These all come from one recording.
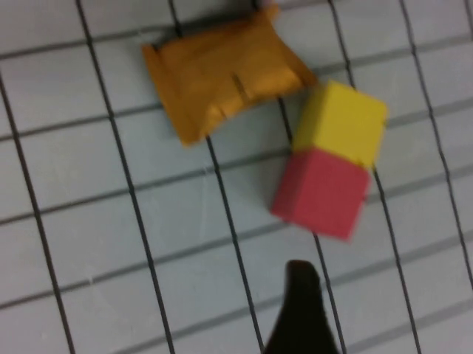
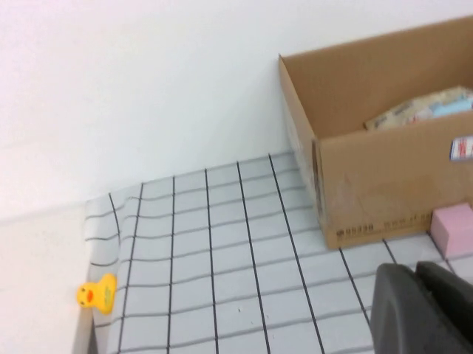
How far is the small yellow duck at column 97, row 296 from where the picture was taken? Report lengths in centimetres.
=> 52.3 centimeters
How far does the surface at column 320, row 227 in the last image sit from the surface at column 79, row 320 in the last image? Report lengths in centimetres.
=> 29.5 centimeters
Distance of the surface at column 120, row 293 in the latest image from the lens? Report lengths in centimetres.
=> 51.6 centimeters
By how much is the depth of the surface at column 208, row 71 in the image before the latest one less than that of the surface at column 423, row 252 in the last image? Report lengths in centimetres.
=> 22.8 centimeters
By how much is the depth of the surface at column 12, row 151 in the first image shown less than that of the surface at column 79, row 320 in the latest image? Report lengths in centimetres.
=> 27.8 centimeters
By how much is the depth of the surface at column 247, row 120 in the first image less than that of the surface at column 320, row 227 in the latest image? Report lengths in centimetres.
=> 25.2 centimeters
